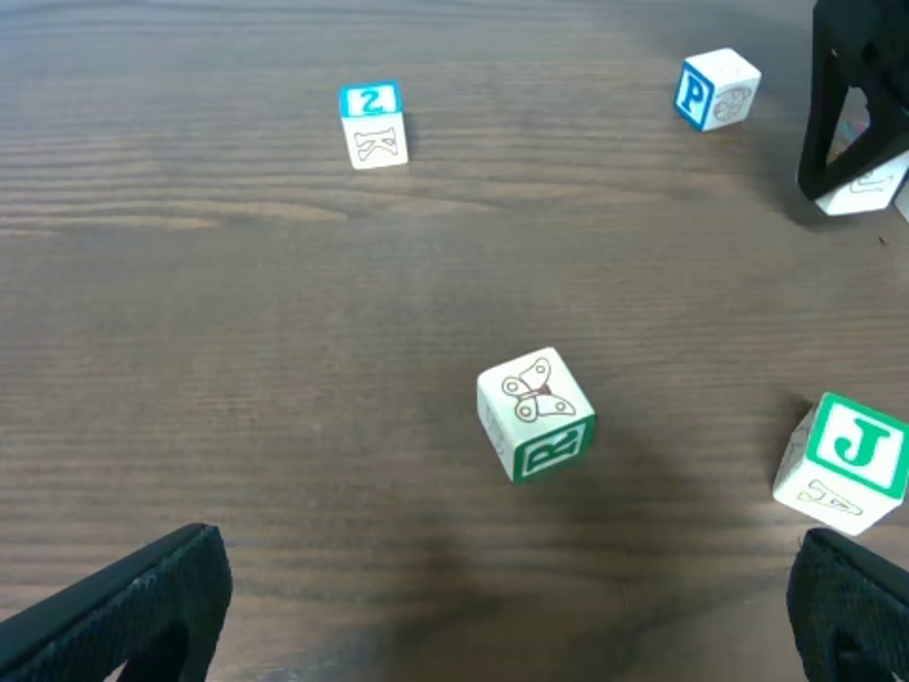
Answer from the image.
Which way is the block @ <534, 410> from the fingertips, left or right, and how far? Right by 1 cm.
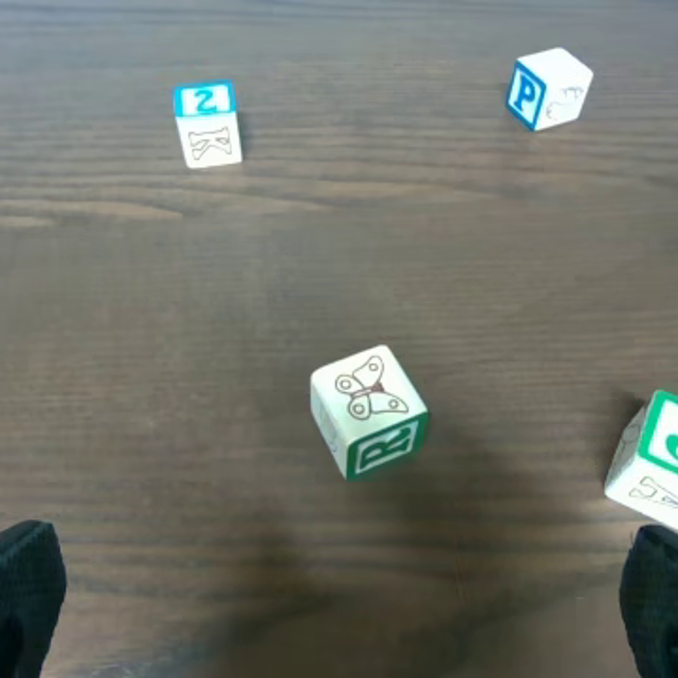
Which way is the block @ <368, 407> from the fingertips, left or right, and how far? Right by 1 cm.
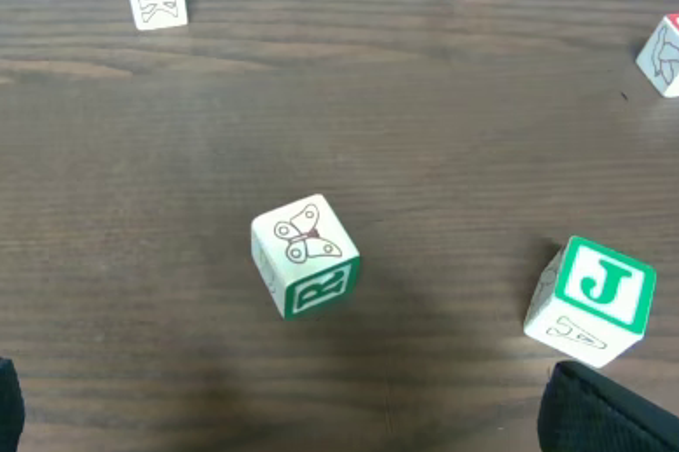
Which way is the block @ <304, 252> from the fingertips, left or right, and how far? Right by 1 cm.
